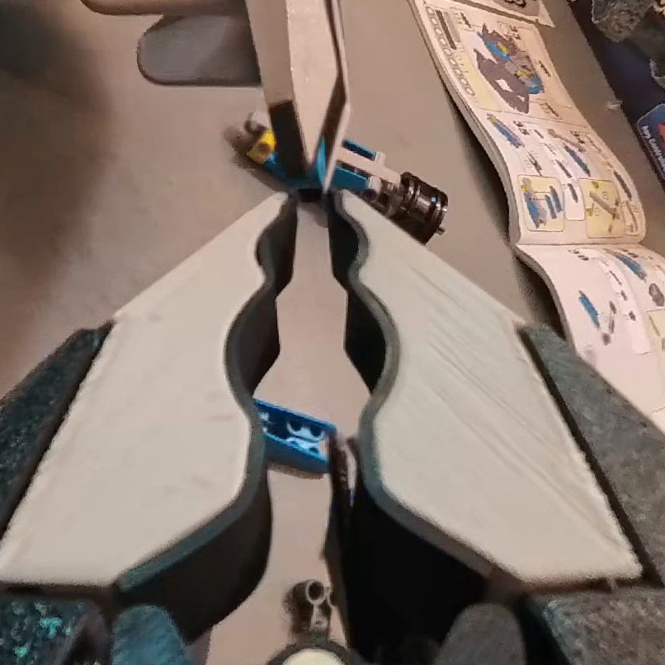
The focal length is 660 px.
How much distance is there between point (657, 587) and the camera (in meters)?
0.066

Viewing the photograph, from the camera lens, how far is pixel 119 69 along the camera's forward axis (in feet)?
0.840

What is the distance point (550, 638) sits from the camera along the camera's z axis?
63mm

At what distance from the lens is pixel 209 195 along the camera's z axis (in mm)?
259

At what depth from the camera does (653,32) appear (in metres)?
0.477

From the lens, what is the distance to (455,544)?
0.069 meters

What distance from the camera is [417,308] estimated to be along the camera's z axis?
98 millimetres

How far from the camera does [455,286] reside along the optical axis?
10.3cm
